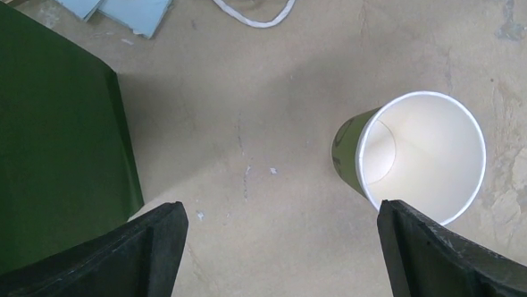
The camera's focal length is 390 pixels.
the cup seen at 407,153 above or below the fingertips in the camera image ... Above
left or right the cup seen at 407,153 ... Right
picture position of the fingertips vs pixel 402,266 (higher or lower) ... Higher
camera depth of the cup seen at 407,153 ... 345mm
